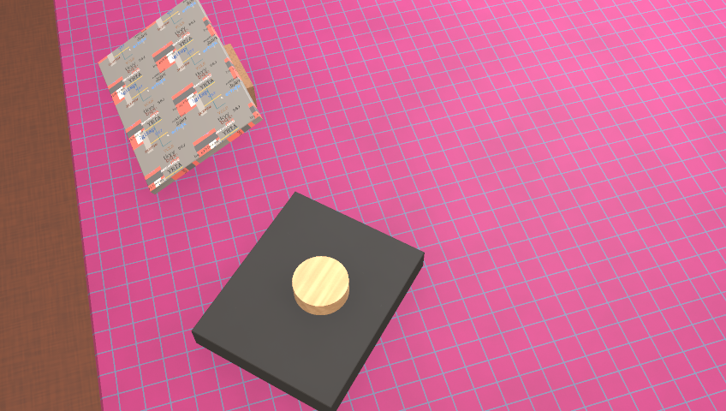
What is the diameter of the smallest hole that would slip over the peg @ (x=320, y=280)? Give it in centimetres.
4.1
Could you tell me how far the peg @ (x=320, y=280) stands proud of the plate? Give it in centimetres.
1.4
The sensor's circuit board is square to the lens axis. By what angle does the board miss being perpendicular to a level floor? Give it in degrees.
56
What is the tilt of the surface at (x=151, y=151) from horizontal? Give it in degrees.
23
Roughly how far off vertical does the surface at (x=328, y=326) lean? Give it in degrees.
90
